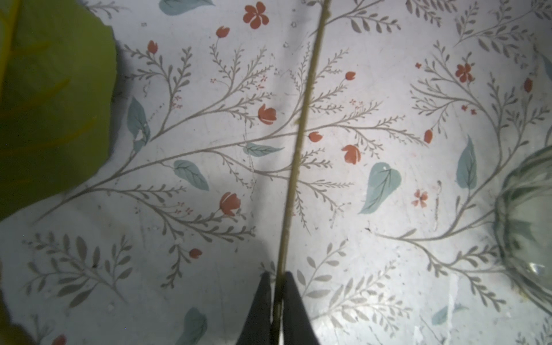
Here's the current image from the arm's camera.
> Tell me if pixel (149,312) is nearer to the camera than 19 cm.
Yes
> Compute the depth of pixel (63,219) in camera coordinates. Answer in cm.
About 10.1 cm
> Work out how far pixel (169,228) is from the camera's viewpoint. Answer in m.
About 0.105 m
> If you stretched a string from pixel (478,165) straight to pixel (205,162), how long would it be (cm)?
About 17.1 cm
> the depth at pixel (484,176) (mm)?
About 124 mm
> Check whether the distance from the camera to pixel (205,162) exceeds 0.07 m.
Yes
